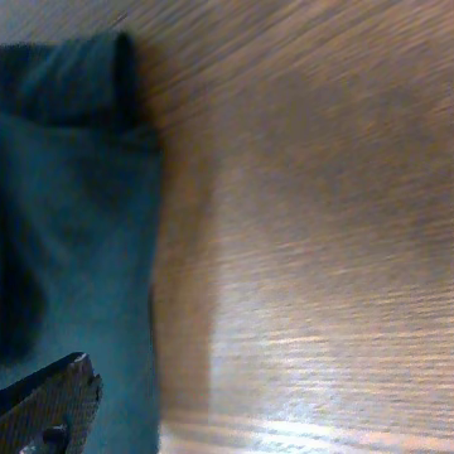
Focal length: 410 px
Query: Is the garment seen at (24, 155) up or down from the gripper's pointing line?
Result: Up.
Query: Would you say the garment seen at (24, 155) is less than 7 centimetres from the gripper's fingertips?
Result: No.
